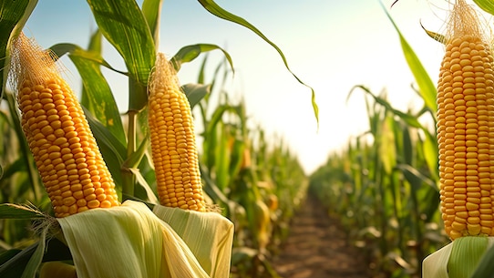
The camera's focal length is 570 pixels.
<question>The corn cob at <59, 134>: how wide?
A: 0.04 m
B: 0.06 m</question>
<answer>B</answer>
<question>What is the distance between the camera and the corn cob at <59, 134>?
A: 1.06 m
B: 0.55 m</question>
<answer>B</answer>
